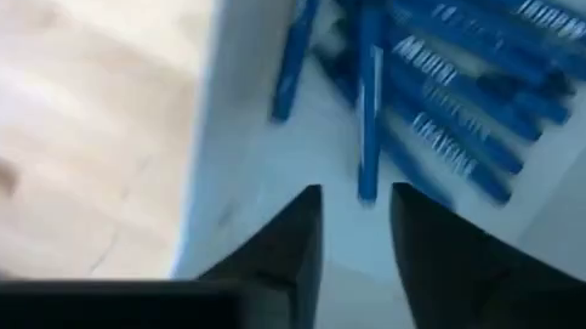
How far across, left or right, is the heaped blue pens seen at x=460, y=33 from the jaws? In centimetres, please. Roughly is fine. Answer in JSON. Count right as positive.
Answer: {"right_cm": 4}
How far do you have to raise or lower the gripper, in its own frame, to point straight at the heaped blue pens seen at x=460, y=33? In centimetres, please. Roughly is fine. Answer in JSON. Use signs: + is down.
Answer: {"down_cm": -4}
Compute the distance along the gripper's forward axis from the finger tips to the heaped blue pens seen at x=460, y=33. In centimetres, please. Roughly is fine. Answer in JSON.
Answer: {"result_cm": 3}
